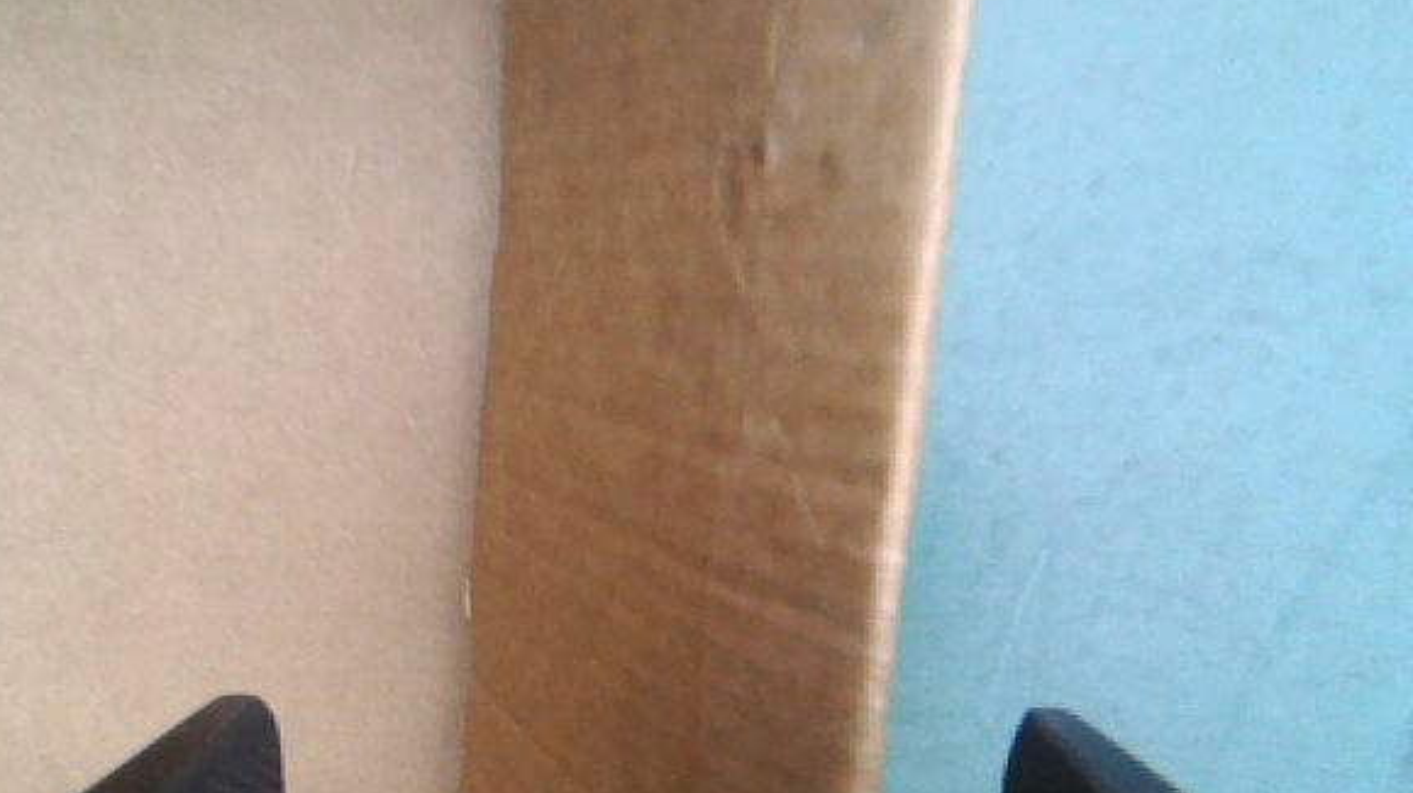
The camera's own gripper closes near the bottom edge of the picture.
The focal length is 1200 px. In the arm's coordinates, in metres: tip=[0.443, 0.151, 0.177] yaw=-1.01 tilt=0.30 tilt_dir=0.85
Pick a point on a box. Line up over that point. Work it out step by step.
Box: at (174, 247)
Going straight down, the gripper lands at: (680, 616)
Gap right in the image ~ -0.088 m
Gap up in the image ~ 0.063 m
Image right, in the arm's axes = (cos(yaw), sin(yaw)) = (cos(-1.01), sin(-1.01)) = (0.532, -0.847)
Image up, in the arm's axes = (-sin(yaw), cos(yaw)) = (0.847, 0.532)
Move = gap right * image right + gap up * image up = -0.088 * (0.532, -0.847) + 0.063 * (0.847, 0.532) = (0.007, 0.108) m
Target = tip + move = (0.443, 0.151) + (0.007, 0.108) = (0.450, 0.259) m
Length of the move = sqrt(0.007**2 + 0.108**2) = 0.108 m
Lined up before moving (within 0.02 m)? 0.108 >= 0.02, so no
